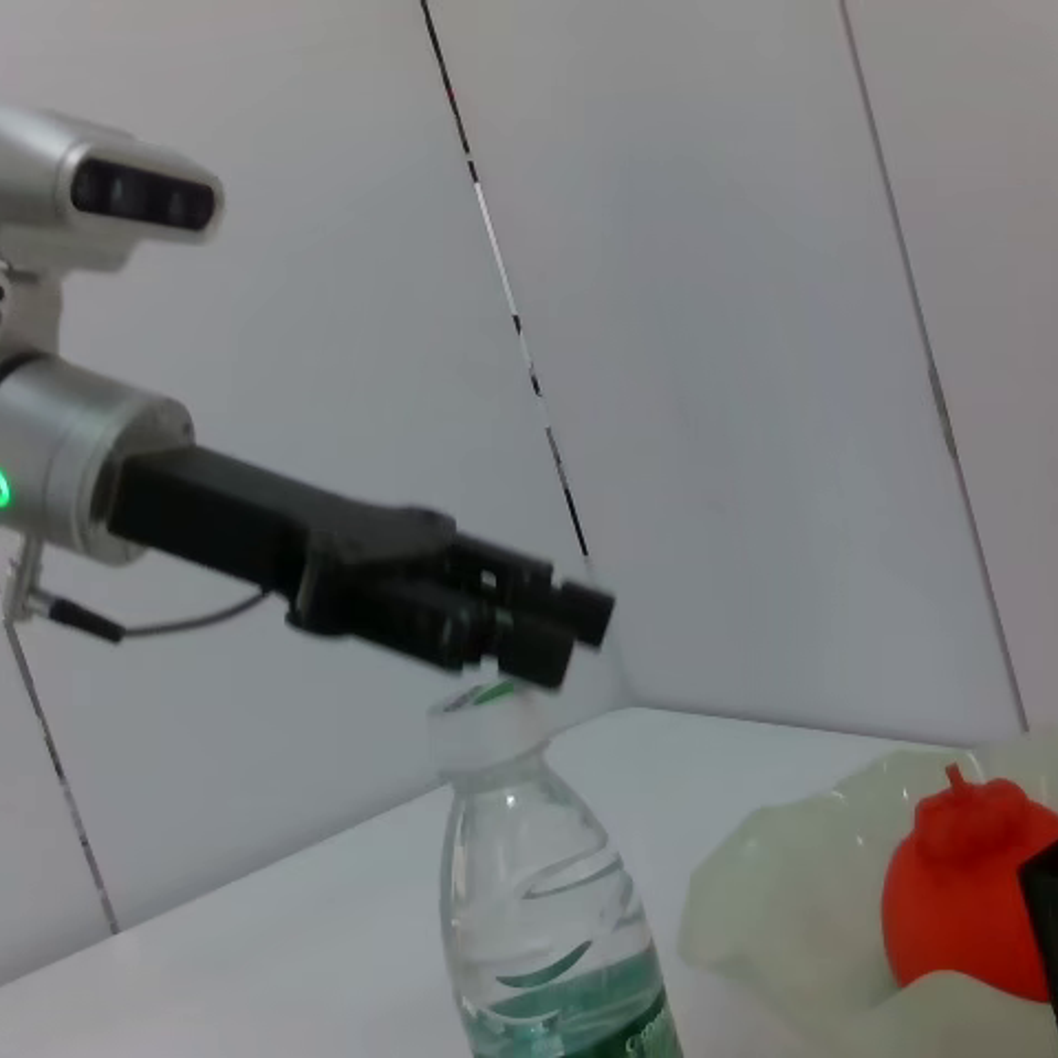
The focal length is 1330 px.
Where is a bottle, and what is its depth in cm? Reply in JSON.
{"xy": [552, 959], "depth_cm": 37.2}
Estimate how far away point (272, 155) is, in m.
0.931
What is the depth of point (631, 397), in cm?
92.8
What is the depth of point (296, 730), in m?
0.938
